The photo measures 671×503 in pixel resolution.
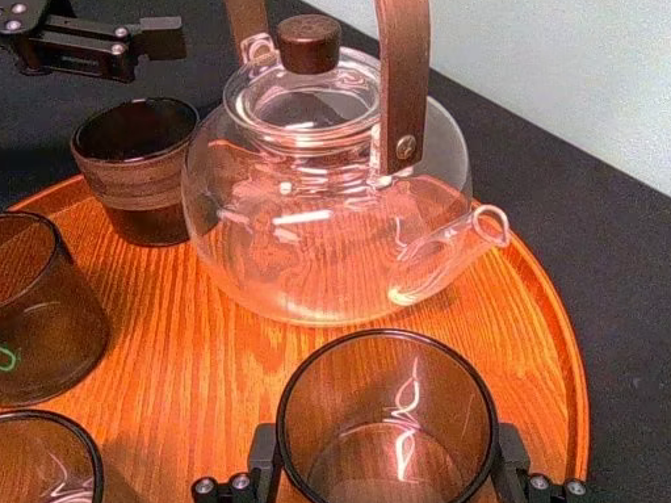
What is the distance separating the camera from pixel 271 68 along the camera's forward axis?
0.24 meters

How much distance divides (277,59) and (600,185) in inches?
8.75

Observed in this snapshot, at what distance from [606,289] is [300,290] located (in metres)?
0.16

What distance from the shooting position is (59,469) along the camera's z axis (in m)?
0.19

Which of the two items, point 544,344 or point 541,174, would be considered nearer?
point 544,344

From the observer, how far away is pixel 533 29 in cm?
36.5

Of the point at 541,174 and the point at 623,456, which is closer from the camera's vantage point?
the point at 623,456

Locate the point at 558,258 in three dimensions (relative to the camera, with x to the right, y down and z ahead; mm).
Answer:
(125, 4, 282)

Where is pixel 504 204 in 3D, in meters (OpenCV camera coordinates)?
(0.107, -0.030, 0.322)

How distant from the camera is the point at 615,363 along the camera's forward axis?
0.23 metres

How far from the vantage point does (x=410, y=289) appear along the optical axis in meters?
0.22

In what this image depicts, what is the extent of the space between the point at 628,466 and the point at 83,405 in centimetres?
23.3

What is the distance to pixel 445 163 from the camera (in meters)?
0.23

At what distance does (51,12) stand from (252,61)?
95mm

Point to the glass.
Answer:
(384,420)

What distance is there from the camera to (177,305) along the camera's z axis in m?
0.27

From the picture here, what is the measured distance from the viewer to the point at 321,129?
214mm
